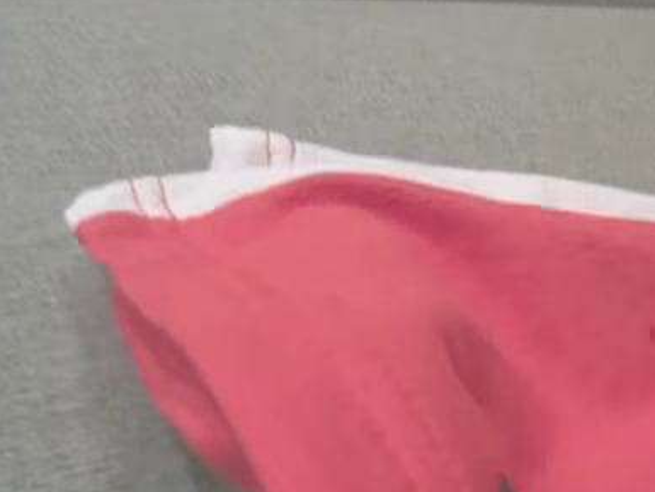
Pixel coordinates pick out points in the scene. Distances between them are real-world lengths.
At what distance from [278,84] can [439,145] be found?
4.8 cm

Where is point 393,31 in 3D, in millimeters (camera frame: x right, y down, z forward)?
(22, -67, 284)

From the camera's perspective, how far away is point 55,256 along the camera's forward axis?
16.6 centimetres

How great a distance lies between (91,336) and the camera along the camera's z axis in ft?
0.493

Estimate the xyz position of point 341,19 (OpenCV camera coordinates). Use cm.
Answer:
(0.6, -7.1, 28.7)

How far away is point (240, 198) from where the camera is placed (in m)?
0.156

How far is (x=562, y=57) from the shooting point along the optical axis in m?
0.287

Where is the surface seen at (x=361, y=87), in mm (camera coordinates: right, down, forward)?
(10, -43, 243)

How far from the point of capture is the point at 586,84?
0.272 m

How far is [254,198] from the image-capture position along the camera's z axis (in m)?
0.155

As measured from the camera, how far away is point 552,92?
0.852 feet

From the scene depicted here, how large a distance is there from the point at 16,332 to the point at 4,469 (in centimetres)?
2.9

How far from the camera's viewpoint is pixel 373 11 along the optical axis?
0.307m

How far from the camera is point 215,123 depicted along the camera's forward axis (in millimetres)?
213

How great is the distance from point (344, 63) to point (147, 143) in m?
0.074
